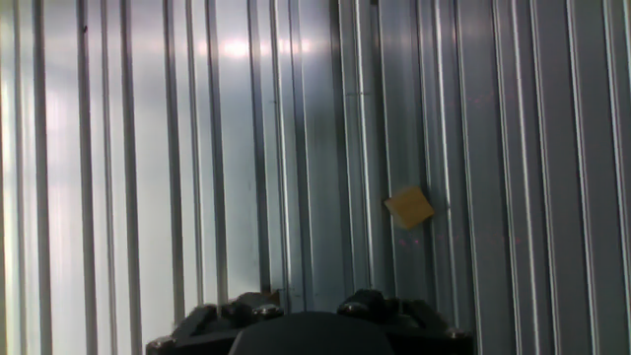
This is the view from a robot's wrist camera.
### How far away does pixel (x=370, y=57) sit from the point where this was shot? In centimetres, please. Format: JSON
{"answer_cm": 44}

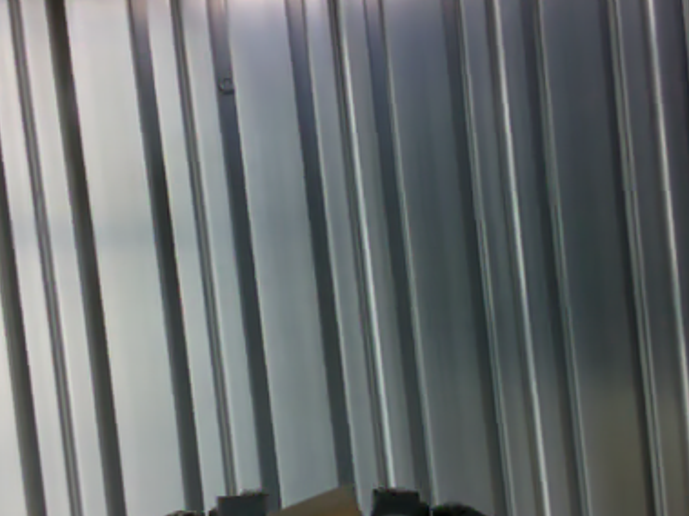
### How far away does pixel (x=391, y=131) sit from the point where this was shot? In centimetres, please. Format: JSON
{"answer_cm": 42}

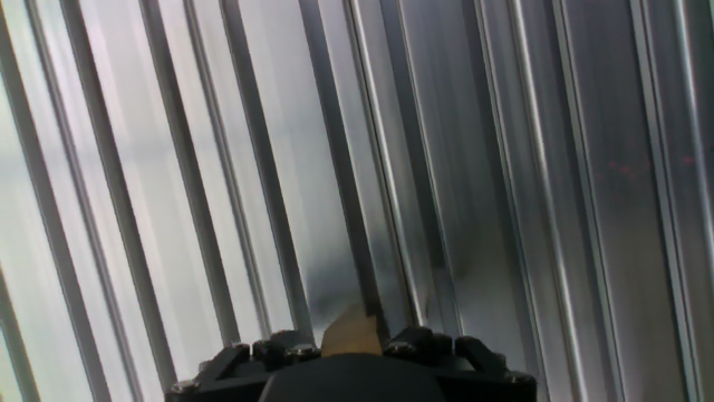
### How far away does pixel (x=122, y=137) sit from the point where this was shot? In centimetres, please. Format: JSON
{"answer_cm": 27}

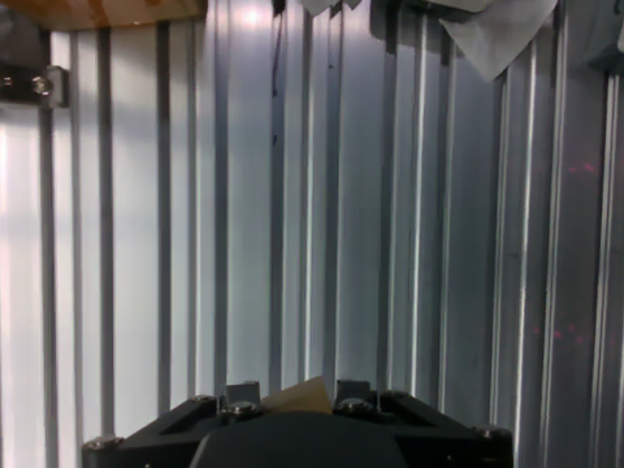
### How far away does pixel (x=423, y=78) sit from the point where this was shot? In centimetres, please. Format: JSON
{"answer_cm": 42}

